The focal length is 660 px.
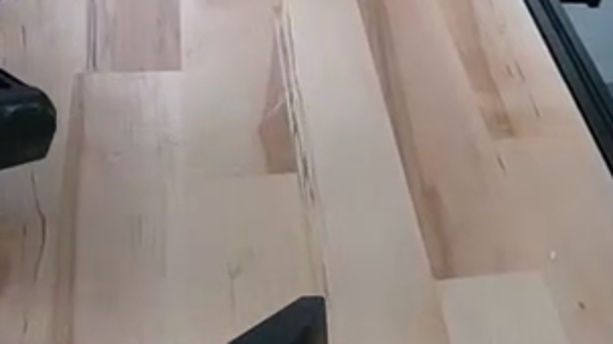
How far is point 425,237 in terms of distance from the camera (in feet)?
0.827

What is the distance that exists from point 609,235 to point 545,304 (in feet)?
0.159

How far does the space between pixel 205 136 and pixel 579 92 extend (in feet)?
0.593

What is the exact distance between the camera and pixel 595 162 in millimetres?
282

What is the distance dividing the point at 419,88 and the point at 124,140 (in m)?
0.132

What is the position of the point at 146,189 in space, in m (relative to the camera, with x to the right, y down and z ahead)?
(-0.060, 0.007, 0.264)

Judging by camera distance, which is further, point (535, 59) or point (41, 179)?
point (535, 59)

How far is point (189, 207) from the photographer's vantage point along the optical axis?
0.259 metres

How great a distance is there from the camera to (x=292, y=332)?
92 millimetres

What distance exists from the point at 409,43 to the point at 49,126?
0.180 m

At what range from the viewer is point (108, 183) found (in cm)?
26.5

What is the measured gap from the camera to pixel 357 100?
30.2cm

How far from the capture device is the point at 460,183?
0.271m

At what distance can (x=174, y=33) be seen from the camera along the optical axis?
32.5 centimetres

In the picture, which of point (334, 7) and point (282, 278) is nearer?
point (282, 278)

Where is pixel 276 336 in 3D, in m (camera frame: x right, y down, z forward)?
(-0.004, 0.023, 0.090)

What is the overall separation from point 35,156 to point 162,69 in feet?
0.341

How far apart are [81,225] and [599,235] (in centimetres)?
20.1

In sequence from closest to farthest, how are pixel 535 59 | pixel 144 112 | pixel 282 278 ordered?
pixel 282 278 → pixel 144 112 → pixel 535 59

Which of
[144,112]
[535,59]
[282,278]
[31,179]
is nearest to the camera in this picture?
[282,278]

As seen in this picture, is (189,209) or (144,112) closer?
(189,209)

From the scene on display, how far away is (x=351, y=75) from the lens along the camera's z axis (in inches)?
12.29

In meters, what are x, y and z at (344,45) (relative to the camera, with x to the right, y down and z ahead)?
(0.020, -0.061, 0.327)
